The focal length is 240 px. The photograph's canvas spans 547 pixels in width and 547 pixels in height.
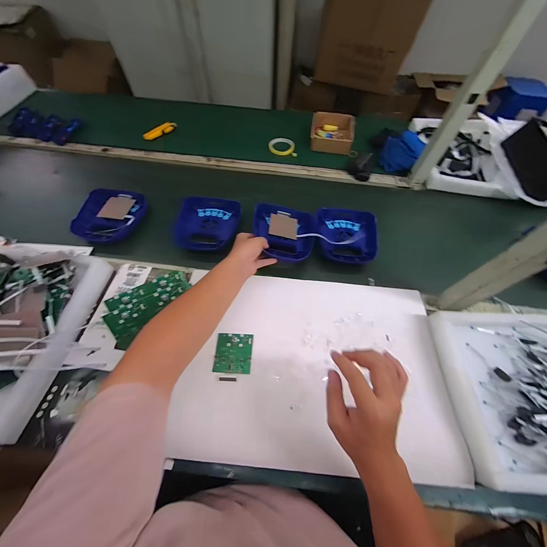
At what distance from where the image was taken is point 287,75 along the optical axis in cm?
170.9

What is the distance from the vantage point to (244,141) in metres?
0.832

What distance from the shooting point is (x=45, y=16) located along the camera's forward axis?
166.7cm

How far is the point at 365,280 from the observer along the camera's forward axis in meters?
0.585

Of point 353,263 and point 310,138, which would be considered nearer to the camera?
point 353,263

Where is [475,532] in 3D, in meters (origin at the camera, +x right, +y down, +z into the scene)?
(0.371, 0.476, 0.434)

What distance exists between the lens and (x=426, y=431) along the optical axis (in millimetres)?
437

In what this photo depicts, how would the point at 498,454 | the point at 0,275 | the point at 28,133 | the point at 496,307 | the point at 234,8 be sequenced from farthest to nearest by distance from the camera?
1. the point at 234,8
2. the point at 28,133
3. the point at 496,307
4. the point at 0,275
5. the point at 498,454

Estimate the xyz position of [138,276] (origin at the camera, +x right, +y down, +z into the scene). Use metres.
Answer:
(-0.328, 0.007, 0.573)

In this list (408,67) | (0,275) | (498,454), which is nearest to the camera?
(498,454)

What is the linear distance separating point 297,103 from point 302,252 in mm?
1788

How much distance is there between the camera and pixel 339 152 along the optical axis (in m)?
0.817

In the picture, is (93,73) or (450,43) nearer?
(450,43)

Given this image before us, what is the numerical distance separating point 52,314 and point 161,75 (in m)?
1.991

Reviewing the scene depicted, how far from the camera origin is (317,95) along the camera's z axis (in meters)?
1.786

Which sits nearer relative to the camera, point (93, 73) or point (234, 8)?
point (234, 8)

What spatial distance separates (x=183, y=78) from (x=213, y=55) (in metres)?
0.280

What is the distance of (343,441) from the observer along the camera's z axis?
30.2 cm

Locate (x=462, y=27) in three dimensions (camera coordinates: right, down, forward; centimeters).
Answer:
(112.6, -146.7, 141.1)

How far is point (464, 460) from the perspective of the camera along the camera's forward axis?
400 millimetres

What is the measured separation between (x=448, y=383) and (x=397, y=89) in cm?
208.9

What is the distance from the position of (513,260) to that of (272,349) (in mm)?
448

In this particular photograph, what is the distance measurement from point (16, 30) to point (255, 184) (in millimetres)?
2285
